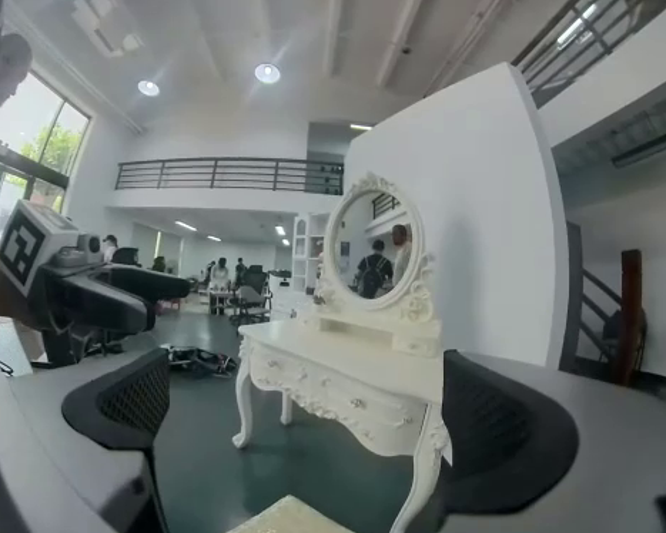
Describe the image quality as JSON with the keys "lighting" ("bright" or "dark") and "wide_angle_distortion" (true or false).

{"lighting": "bright", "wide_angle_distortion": true}

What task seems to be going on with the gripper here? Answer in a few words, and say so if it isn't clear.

Unclear; the gripper isn't holding anything

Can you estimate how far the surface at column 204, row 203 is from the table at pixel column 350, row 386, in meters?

4.43 meters

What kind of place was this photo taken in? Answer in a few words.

A large, high-ceilinged indoor workspace

